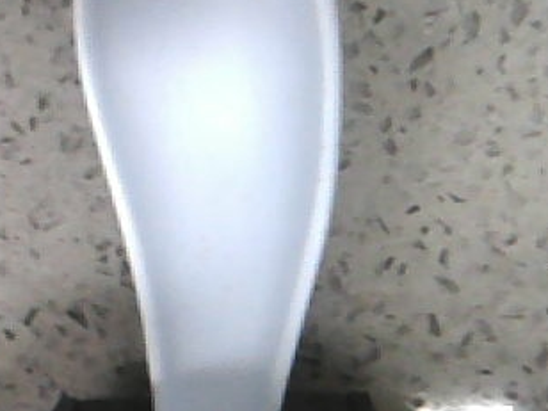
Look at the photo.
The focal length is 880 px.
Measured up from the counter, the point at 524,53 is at 0.0in.
